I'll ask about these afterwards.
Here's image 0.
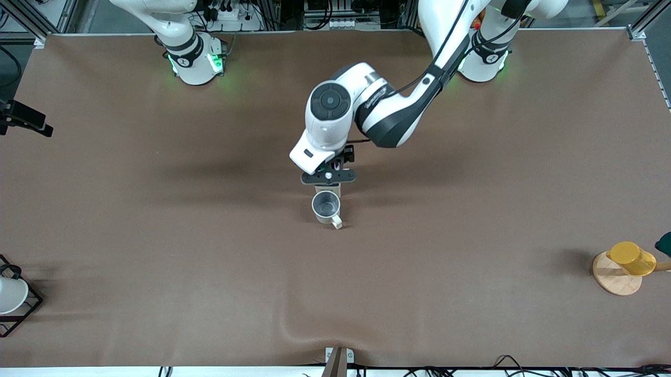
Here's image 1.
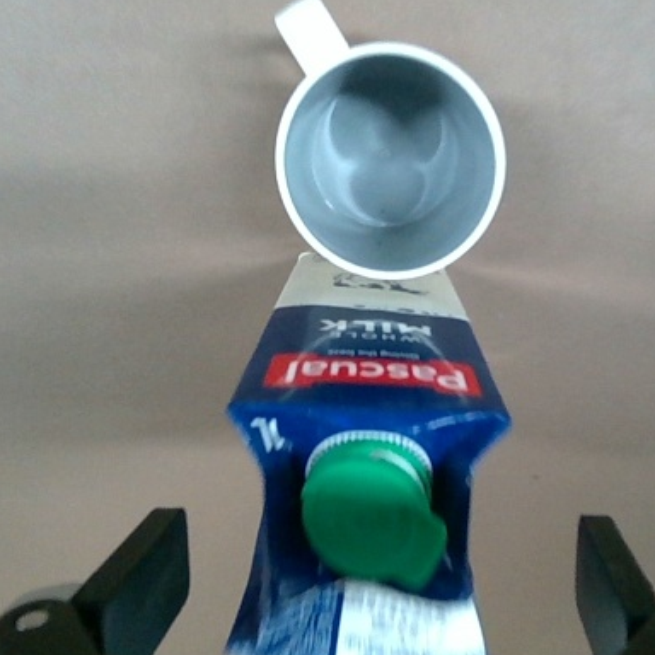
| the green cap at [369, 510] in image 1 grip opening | 0.035 metres |
